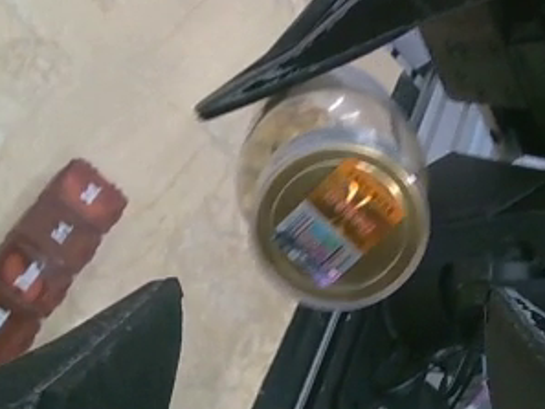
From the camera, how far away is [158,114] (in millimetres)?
482

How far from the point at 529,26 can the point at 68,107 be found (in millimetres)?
319

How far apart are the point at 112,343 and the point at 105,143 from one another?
1.162ft

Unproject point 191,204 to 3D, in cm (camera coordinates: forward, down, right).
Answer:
(47.6, 0.0, -5.1)

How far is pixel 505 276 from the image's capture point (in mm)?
427

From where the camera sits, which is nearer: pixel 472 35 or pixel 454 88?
pixel 472 35

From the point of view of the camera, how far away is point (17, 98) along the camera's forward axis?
426mm

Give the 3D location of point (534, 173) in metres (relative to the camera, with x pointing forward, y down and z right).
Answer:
(0.203, -0.009, 0.077)

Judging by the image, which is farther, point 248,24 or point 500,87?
point 248,24

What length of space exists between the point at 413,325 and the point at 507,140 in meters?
0.308

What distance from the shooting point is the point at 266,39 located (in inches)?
22.39

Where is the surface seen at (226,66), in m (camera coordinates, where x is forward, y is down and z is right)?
(0.532, -0.101, -0.033)

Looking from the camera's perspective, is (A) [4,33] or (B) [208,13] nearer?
(A) [4,33]

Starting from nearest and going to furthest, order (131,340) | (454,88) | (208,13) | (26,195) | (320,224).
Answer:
(131,340) → (320,224) → (454,88) → (26,195) → (208,13)

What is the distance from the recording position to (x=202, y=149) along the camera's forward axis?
19.49 inches

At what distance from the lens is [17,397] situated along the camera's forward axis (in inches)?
3.53

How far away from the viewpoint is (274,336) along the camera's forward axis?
0.483 metres

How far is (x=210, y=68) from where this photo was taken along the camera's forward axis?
0.522 metres

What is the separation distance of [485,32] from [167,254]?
29.4cm

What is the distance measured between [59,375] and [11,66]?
1.205 ft

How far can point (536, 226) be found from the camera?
184 mm

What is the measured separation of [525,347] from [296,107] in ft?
0.312

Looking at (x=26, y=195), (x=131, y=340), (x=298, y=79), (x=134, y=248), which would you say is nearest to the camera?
(x=131, y=340)
